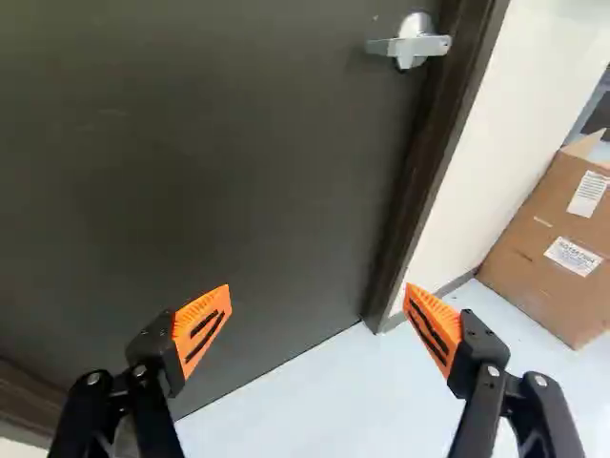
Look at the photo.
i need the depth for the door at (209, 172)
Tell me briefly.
Estimated at 356 millimeters.
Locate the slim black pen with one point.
I'd need a view that shows the slim black pen, and this one doesn't.
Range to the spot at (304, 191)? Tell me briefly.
Somewhere near 471 millimeters.
